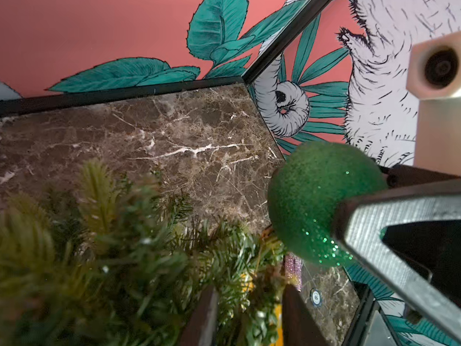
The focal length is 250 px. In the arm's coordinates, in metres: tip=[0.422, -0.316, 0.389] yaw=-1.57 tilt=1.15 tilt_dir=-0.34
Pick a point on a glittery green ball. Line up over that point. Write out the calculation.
Glittery green ball: pixel (328, 171)
Going straight down, the gripper lands at: (93, 319)
Offset right in the image: about 0.016 m
Offset up in the image: about 0.041 m
Image right, in the arm's axes = (cos(yaw), sin(yaw)) = (cos(-1.57), sin(-1.57)) = (0.001, -1.000)
Image up, in the arm's axes = (-sin(yaw), cos(yaw)) = (1.000, 0.001)
Move = offset right * image right + offset up * image up = 0.016 * (0.001, -1.000) + 0.041 * (1.000, 0.001) = (0.041, -0.016) m
Target = tip + move = (0.422, -0.316) + (0.041, -0.016) = (0.463, -0.332) m
Distance to move = sqrt(0.041^2 + (-0.016)^2) = 0.044 m
Lined up to begin with (within 0.02 m)? 0.044 >= 0.02, so no
